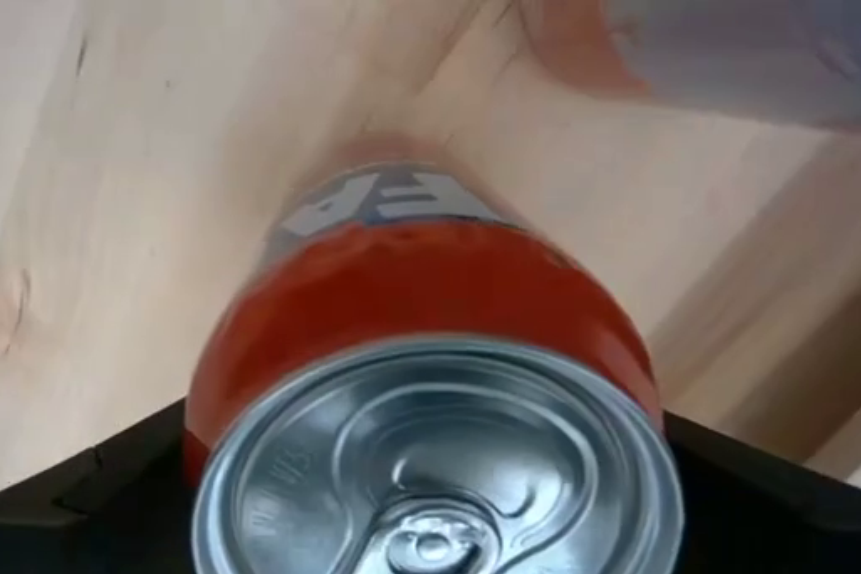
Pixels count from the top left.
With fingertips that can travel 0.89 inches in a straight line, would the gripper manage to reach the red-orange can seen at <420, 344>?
No
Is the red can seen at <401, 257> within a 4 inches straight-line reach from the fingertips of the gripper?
Yes
